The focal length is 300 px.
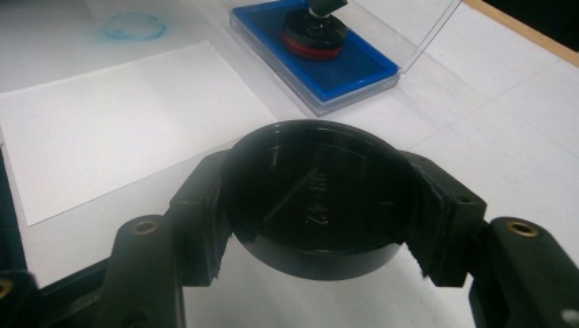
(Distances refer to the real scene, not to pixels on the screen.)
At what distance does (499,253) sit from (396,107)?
198mm

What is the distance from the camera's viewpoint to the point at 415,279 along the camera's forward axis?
15.5 centimetres

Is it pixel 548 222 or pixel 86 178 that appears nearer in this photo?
pixel 86 178

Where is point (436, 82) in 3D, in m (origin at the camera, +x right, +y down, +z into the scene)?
(0.134, -0.074, 0.268)

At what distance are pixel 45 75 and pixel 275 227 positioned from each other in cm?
22.4

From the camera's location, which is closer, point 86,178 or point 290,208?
point 290,208

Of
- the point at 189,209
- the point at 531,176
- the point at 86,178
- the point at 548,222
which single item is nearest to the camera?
the point at 189,209

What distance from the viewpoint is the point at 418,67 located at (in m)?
0.28

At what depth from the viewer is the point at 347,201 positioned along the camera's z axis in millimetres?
82

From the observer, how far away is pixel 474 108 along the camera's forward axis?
25.3cm

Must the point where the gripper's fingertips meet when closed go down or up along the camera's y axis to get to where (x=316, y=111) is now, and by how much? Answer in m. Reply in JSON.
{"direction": "up", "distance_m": 0.045}

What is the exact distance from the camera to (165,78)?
22.1 cm

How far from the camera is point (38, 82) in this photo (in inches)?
7.89

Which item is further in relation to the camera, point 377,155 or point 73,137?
point 73,137

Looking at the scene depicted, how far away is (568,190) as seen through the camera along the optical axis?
0.688 ft

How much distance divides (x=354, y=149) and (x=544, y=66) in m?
0.35

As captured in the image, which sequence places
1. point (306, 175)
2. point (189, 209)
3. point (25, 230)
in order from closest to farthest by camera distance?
1. point (189, 209)
2. point (306, 175)
3. point (25, 230)

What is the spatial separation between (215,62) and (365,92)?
12.3 centimetres

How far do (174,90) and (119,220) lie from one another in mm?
103

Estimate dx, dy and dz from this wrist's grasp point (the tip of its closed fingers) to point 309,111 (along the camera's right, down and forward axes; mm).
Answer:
(6, -45, 108)

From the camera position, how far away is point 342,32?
0.749 feet

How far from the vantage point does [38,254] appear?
137 millimetres

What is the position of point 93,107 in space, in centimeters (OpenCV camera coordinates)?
(-12.9, -3.7, 19.4)

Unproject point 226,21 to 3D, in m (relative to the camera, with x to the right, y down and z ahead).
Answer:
(-0.059, -0.134, 0.279)

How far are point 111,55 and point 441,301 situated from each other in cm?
27.6

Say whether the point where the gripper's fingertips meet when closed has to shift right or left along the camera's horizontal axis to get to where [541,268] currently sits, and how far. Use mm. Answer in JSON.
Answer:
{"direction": "right", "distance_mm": 35}

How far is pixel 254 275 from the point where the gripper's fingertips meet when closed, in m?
0.06
